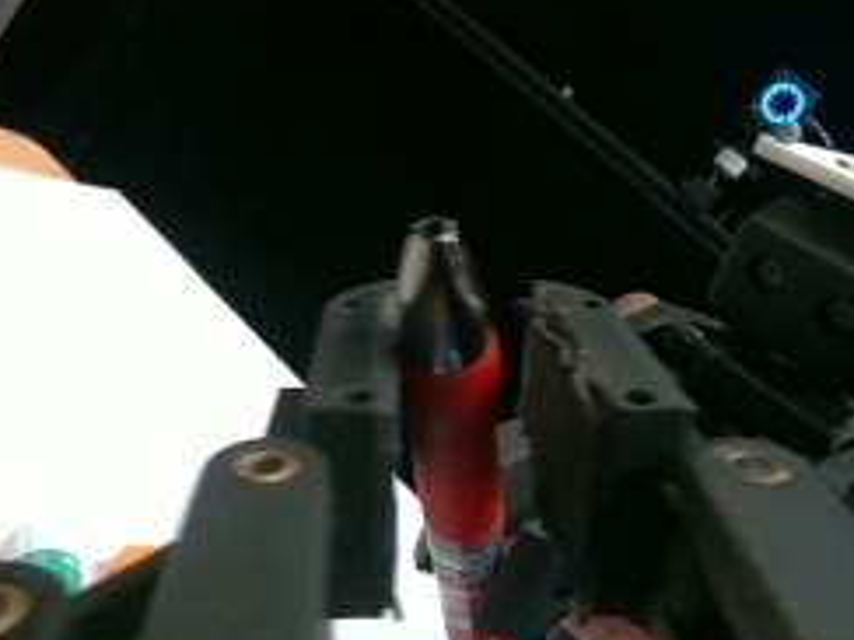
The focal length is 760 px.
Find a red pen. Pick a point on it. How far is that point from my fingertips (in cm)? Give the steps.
Where the fingertips would meet: pixel (456, 373), depth ≈ 11.4 cm
Red pen: pixel (449, 347), depth ≈ 9.0 cm
Forward = object depth - fingertip depth = 9.0 - 11.4 = -2.4 cm
Right of the fingertips ≈ -0.3 cm
Down from the fingertips ≈ -0.4 cm
Distance = sqrt(forward^2 + right^2 + down^2) = sqrt((-2.4)^2 + (-0.3)^2 + (-0.4)^2) = 2.5 cm
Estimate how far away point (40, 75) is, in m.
1.41
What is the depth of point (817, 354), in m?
0.19
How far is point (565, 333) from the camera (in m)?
0.09
